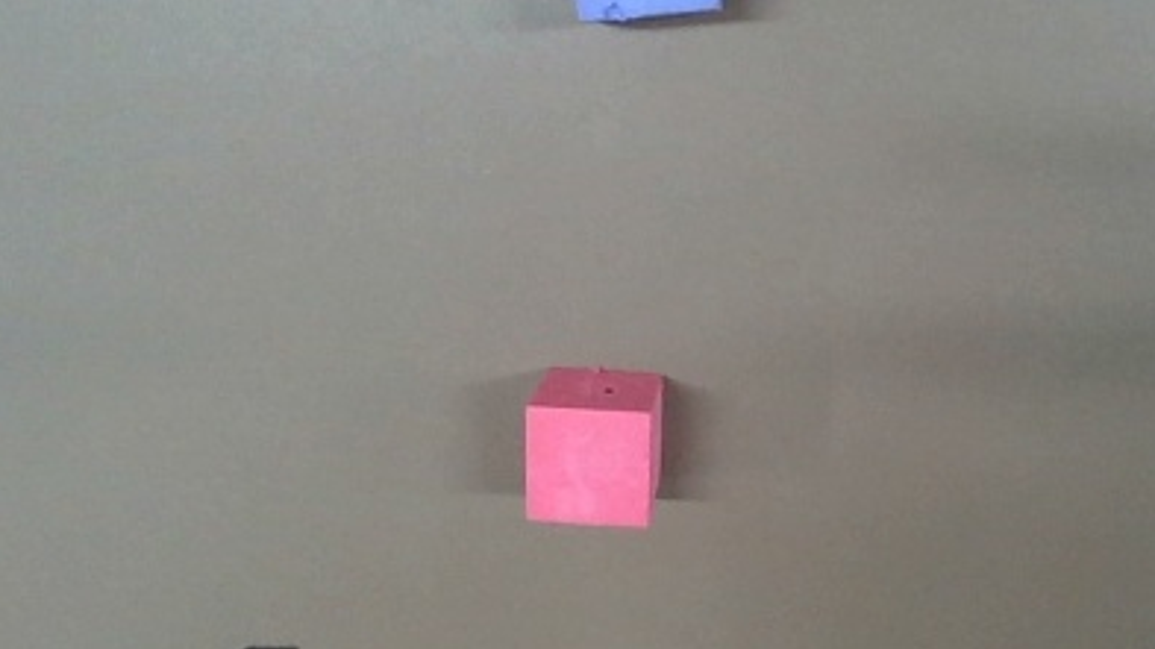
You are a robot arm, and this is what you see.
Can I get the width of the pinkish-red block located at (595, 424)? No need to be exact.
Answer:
Something like 6 centimeters.
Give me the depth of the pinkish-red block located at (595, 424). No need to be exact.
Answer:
The depth is 54 centimeters.
